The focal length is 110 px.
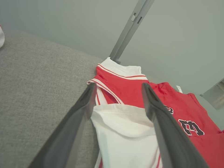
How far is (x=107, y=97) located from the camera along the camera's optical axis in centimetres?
21.2

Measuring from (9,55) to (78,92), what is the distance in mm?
131

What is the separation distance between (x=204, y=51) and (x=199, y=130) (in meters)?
0.696

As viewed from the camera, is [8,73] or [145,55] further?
[145,55]

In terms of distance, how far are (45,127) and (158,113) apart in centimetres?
12.9

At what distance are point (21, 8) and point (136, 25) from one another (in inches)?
20.11

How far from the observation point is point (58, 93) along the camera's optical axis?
176 mm

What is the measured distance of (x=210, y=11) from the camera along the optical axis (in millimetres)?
561

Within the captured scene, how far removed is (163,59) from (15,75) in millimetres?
767

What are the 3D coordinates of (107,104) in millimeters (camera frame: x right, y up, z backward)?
(-7, -35, -202)

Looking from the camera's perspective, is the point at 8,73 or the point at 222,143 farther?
the point at 222,143

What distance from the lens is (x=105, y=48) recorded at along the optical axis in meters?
0.624

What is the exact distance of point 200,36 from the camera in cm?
65.9

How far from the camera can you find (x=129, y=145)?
0.161 meters

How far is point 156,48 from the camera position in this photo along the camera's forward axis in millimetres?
679

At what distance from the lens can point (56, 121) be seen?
0.482 feet

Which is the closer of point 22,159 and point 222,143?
point 22,159

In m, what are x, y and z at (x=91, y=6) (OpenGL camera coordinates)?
(-0.091, 0.337, -0.482)

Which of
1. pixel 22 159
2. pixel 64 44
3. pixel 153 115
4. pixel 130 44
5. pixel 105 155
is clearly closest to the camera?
pixel 153 115

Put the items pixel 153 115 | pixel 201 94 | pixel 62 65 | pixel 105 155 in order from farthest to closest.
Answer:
pixel 201 94, pixel 62 65, pixel 105 155, pixel 153 115

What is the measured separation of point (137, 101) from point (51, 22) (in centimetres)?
52.2

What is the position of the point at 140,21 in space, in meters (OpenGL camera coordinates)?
(0.142, 0.316, -0.562)

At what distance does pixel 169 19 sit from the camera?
570 mm
